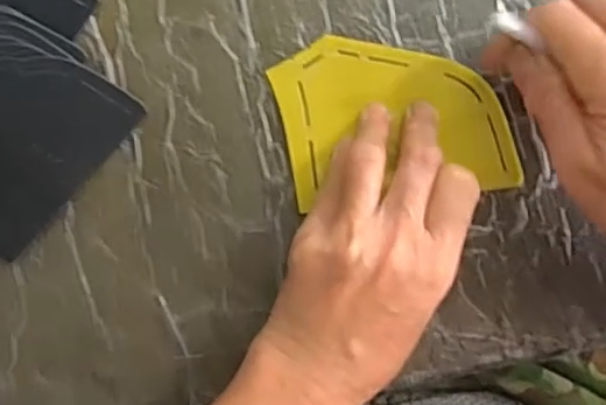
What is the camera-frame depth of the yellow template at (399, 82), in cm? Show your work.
Edge pixels: (281, 127), (512, 129)
True size parallel to the image plane ≈ 11.5 cm
Size in the image = √((512 - 281)² + (129 - 127)²) = 231 px
Focal length ≈ 690 px
Distance = focal length · true size / size in the image = 690 · 11.5 / 231 = 34.4 cm
